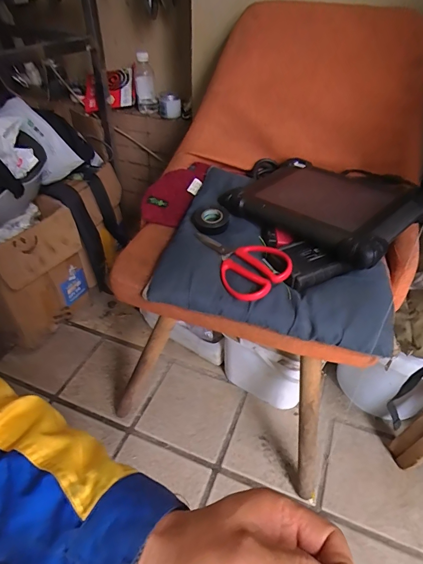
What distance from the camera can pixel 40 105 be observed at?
108.7 centimetres

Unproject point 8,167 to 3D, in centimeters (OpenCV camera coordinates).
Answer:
(-45.0, -25.4, 80.2)

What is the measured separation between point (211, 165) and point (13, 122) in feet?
1.431

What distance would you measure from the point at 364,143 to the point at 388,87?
0.104 meters

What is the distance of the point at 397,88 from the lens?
26.44 inches

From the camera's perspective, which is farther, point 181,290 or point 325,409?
point 325,409

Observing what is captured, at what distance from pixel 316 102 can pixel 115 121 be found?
2.110 ft

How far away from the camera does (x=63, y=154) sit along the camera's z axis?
2.758 ft

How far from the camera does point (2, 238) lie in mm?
811

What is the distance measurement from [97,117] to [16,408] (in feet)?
3.280

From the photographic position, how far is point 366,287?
0.521 metres

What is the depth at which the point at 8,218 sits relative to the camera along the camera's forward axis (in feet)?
2.670

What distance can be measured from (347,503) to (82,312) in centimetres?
85.2

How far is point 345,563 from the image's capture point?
8.93 inches

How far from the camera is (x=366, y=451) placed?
31.63 inches

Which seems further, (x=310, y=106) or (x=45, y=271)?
(x=45, y=271)

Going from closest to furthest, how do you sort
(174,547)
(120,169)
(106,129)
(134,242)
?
(174,547) → (134,242) → (106,129) → (120,169)

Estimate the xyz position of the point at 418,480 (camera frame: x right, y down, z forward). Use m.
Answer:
(0.426, 0.409, 0.744)

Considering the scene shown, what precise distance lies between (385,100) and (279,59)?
22.9 centimetres

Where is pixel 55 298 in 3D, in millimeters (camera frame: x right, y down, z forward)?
(-422, 44, 980)

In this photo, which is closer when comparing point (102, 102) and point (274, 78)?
point (274, 78)

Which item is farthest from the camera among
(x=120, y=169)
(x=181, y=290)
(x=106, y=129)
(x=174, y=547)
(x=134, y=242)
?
(x=120, y=169)

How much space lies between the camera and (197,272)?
0.561 m
